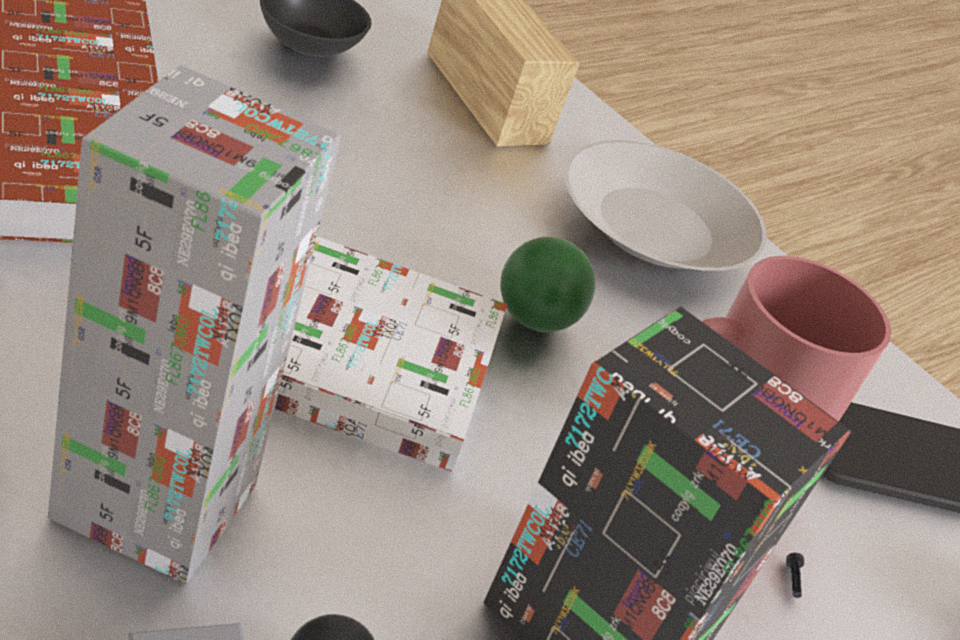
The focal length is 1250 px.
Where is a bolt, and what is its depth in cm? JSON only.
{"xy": [795, 566], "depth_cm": 65.3}
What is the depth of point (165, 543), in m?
0.538
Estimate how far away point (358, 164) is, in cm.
83.5
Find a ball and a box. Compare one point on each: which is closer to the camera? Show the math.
Ball: pixel (547, 284), depth ~ 71.5 cm
Box: pixel (662, 492), depth ~ 49.0 cm
Comparison: 49.0 < 71.5
Answer: box
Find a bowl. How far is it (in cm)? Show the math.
Location: (318, 24)
Edge pixels: (269, 28), (370, 28)
Size in pixels = 370 - 269 = 101 px
Physical size ~ 7.7 cm
Depth = focal length * physical size / size in pixels = 1250 * 7.7 / 101 = 95.3 cm
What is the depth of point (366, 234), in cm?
77.9
